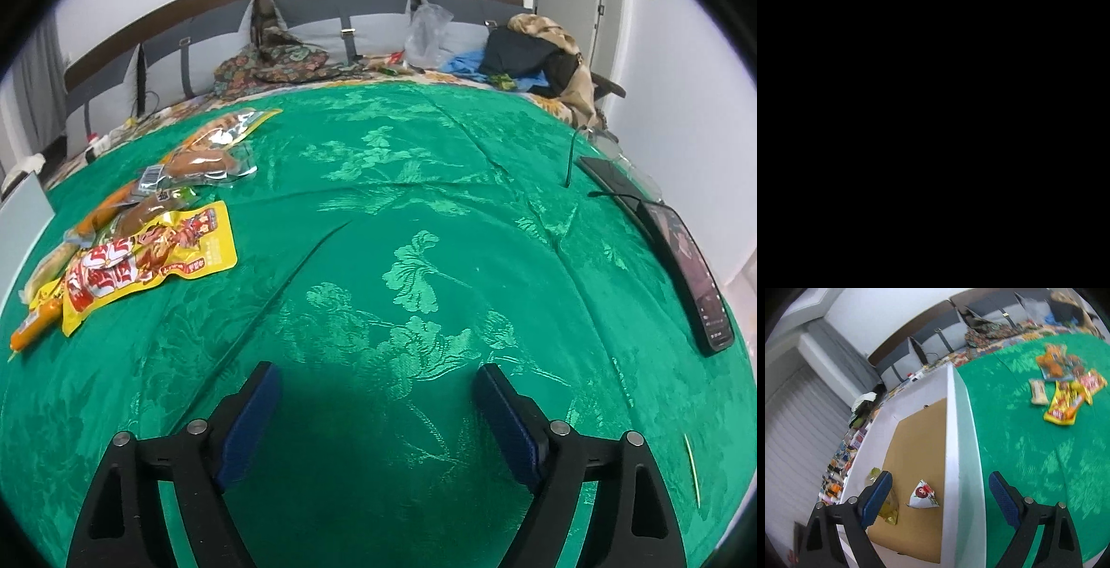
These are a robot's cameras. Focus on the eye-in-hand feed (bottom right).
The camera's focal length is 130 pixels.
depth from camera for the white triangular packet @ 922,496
20.1 centimetres.
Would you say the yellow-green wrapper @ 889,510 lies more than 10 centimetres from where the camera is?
Yes.
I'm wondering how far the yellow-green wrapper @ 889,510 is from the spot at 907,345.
148.5 centimetres.
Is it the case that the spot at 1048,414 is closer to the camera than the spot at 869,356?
Yes.
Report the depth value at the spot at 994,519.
15.1 centimetres.
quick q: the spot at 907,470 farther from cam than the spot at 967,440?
Yes.
